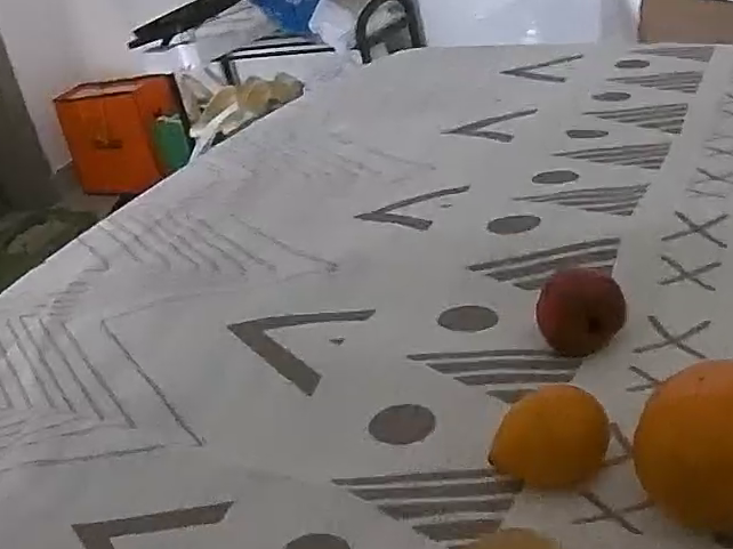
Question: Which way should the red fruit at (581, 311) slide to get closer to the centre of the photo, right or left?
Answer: left

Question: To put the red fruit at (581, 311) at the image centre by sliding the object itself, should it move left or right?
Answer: left

